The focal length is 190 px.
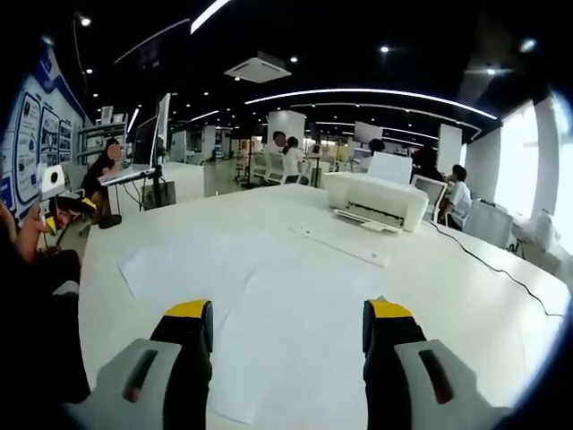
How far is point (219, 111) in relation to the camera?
452.3 cm

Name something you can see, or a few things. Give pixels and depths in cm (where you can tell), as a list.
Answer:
- white bench (466, 296)
- white printer (376, 199): 65.0 cm
- scattered papers (300, 345): 19.9 cm

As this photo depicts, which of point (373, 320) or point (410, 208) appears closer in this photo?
point (373, 320)

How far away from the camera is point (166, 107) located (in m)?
2.45

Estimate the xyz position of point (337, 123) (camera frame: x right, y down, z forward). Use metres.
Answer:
(1.473, -2.758, 4.860)

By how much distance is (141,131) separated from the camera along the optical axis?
2.195 ft

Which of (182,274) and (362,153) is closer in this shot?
(182,274)

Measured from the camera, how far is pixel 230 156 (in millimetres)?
4769

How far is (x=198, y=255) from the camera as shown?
366 millimetres

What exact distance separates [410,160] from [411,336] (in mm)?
950

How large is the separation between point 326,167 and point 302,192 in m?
3.45

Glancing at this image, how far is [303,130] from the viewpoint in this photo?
16.905 feet

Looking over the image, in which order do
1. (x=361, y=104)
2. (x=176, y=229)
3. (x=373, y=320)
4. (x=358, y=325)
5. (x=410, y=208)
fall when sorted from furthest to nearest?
(x=361, y=104) > (x=410, y=208) > (x=176, y=229) > (x=358, y=325) > (x=373, y=320)

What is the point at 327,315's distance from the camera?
0.819ft

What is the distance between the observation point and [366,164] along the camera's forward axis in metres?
2.31

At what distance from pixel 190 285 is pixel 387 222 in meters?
0.64

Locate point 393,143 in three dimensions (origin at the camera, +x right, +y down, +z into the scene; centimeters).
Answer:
(316.6, -221.2, 467.1)

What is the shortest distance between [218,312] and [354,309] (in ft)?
0.68
